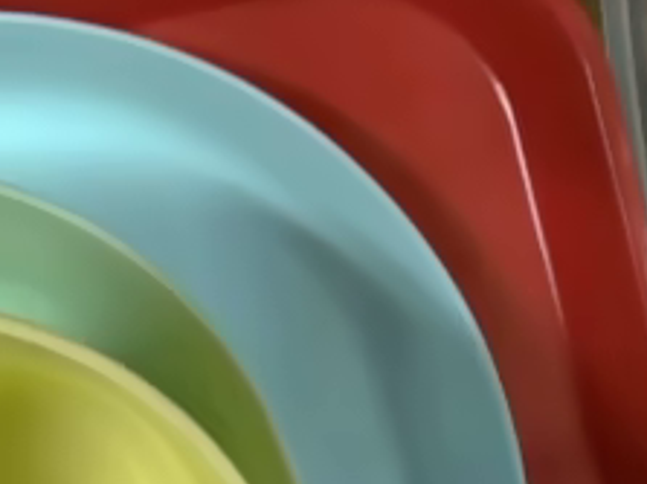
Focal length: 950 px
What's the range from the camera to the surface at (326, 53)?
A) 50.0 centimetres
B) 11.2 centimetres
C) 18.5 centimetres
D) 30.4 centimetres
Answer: C
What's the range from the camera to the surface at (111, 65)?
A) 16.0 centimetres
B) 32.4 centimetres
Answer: A
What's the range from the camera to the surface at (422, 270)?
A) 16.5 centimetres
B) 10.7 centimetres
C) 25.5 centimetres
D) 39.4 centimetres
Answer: A
